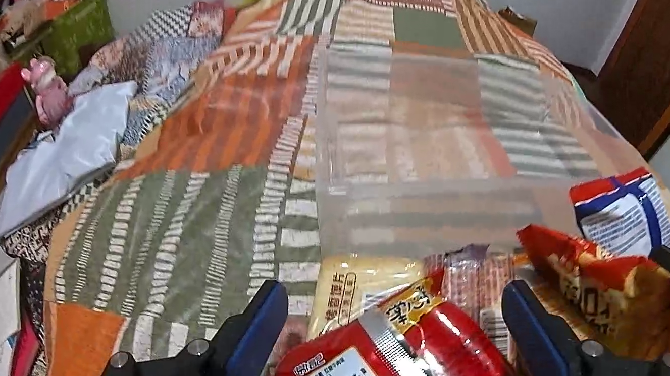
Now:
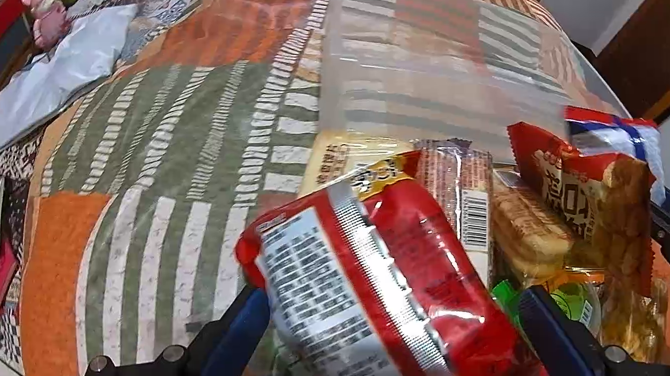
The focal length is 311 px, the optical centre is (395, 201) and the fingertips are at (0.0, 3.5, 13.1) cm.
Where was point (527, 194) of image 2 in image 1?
[545, 293]
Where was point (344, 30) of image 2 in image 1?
[339, 114]
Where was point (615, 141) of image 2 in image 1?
[625, 212]
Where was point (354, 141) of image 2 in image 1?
[361, 267]
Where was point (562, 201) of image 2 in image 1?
[582, 305]
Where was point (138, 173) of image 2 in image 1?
[147, 297]
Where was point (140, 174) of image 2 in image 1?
[149, 299]
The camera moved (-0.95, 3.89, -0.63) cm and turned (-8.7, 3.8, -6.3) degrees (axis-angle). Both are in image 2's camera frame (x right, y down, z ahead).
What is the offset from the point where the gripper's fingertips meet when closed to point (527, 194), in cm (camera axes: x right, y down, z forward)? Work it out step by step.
Match in image 1: (545, 293)
Lens distortion: too large to triangulate
Depth ≈ 16.5 cm
Right of the camera ≈ 7.5 cm
Down from the camera ≈ -0.4 cm
Offset = (right, down, depth) - fingertips = (7.5, -0.4, 16.5) - (0.0, 3.5, 13.1) = (7.5, -3.9, 3.4) cm
Between the fingers? no
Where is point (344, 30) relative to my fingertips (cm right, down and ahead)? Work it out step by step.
Match in image 1: (339, 114)
Lens distortion: too large to triangulate
Depth ≈ 28.5 cm
Right of the camera ≈ -5.3 cm
Down from the camera ≈ -17.7 cm
Offset = (right, down, depth) - fingertips = (-5.3, -17.7, 28.5) - (0.0, 3.5, 13.1) = (-5.3, -21.2, 15.4) cm
Between the fingers? no
